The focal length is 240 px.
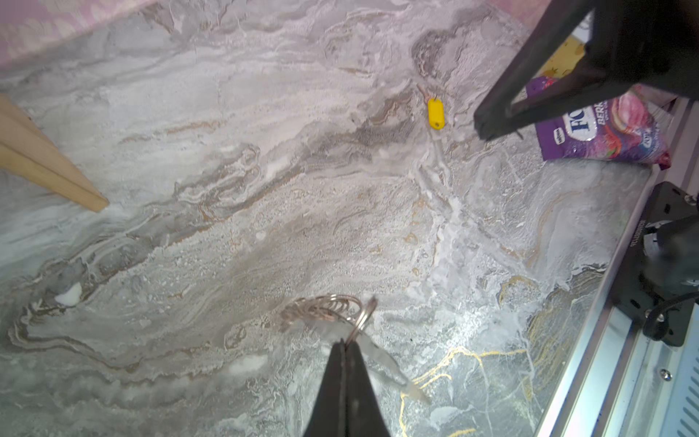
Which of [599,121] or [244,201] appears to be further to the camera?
[599,121]

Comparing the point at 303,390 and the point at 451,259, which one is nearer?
the point at 303,390

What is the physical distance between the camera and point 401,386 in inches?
8.90

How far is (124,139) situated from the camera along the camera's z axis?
293 mm

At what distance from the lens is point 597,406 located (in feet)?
0.77

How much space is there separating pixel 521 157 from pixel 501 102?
0.962 feet

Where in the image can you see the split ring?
[361, 319]

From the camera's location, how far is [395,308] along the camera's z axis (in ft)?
0.82

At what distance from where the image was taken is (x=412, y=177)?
307 mm

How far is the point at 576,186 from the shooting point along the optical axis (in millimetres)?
323

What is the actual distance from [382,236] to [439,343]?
0.11 metres

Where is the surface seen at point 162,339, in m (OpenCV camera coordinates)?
(-0.168, 0.107, 0.224)

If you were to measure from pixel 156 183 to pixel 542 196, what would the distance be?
467 millimetres

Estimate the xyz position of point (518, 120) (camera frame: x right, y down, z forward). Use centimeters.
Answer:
(7.6, -3.9, 10.8)

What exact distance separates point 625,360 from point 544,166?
21.5 centimetres

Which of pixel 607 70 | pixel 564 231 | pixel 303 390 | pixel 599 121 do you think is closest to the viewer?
pixel 607 70

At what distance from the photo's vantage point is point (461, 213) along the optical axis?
0.29 m

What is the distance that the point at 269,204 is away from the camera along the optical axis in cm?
27.9
